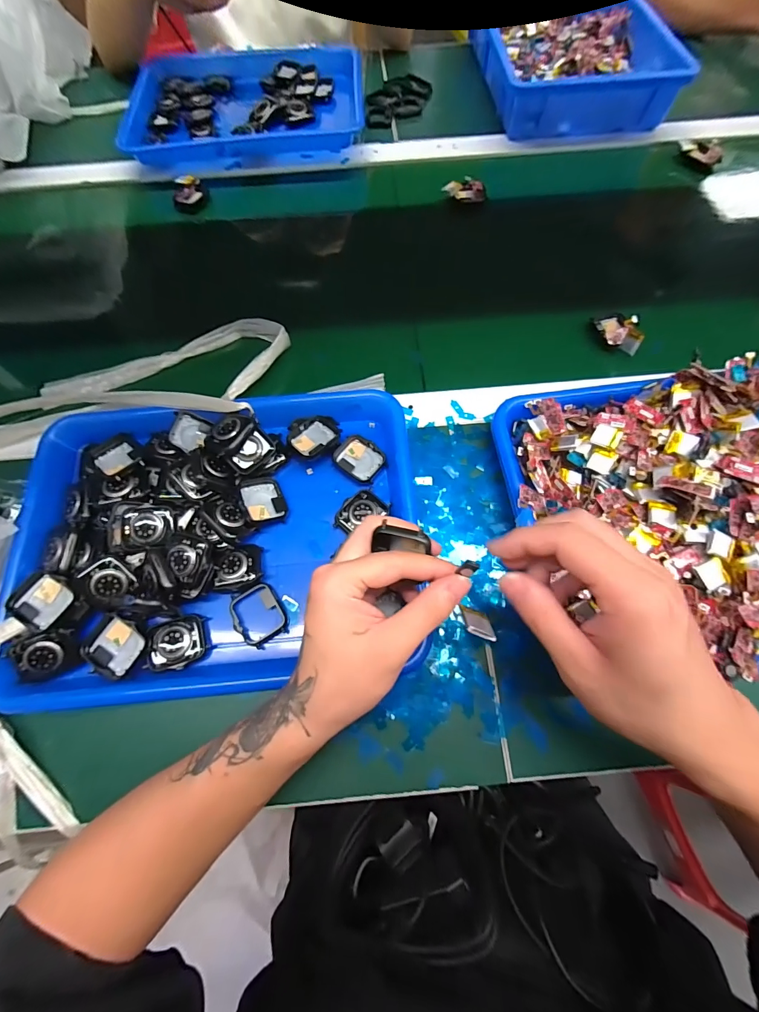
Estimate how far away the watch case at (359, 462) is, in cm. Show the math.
Opposite edges: (341, 443), (375, 476)
True size ≈ 4.4 cm
Apparent size = √((375 - 341)² + (476 - 443)²) = 47 px
Focal length ≈ 380 px
Distance from the camera = focal length × true size / apparent size = 380 × 4.4 / 47 = 35.6 cm
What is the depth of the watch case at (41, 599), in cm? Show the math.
Opposite edges: (63, 580), (23, 625)
True size ≈ 4.8 cm
Apparent size = √((63 - 23)² + (625 - 580)²) = 60 px
Distance from the camera = focal length × true size / apparent size = 380 × 4.8 / 60 = 30.4 cm
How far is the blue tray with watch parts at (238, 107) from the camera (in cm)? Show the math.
Opposite edges: (120, 119), (364, 101)
True size ≈ 36.8 cm
Apparent size = √((364 - 120)² + (119 - 101)²) = 245 px
Distance from the camera = focal length × true size / apparent size = 380 × 36.8 / 245 = 57.1 cm
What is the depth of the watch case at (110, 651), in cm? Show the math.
Opposite edges: (135, 625), (96, 671)
True size ≈ 4.6 cm
Apparent size = √((135 - 96)² + (671 - 625)²) = 60 px
Distance from the camera = focal length × true size / apparent size = 380 × 4.6 / 60 = 29.1 cm
